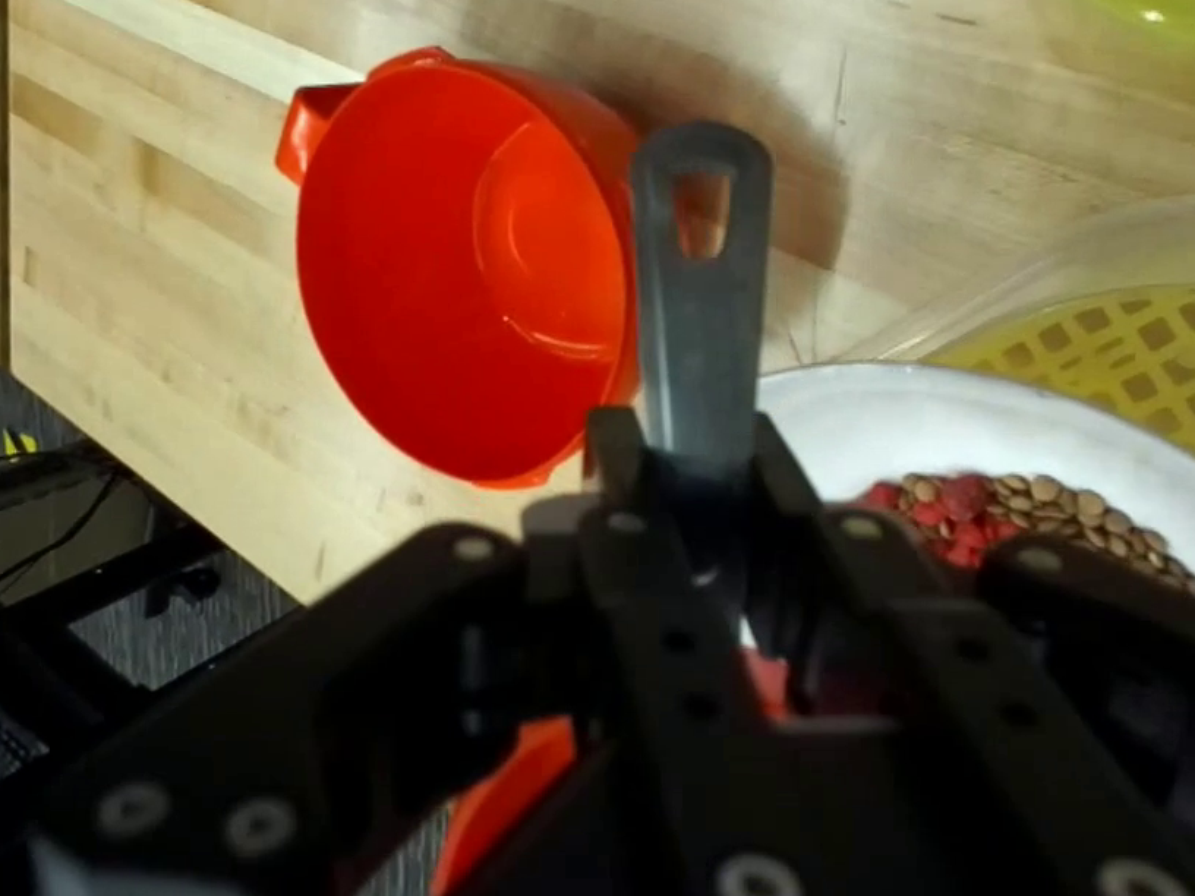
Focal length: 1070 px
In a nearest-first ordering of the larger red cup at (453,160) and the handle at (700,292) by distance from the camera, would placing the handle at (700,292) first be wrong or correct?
correct
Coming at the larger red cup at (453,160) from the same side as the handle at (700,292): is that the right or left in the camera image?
right
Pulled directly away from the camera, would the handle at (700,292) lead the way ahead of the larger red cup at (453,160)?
no
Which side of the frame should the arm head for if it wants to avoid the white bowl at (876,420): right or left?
left
